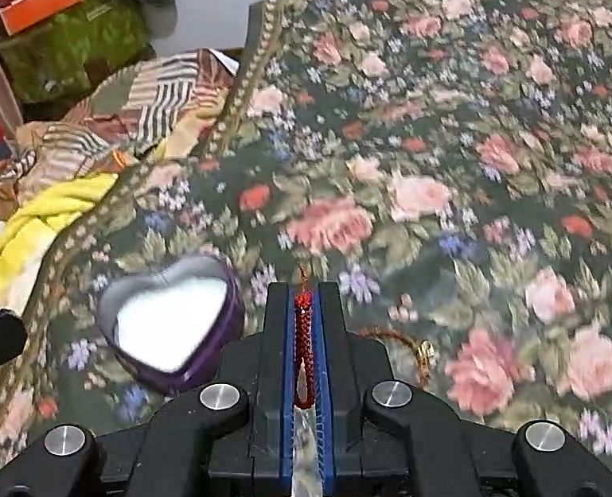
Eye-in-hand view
Depth reading at the spot at pixel x=56, y=444?

6.6 cm

Work out how far the spot at pixel x=62, y=153 is from the spot at pixel x=314, y=227.

74.9 cm

If I drew a straight line from the spot at pixel x=306, y=458 to the spot at pixel x=56, y=444, how long would it be?

21.8 cm

Check whether the distance from the camera to the spot at pixel x=314, y=227 exceeds 20 cm. Return a boolean.

True

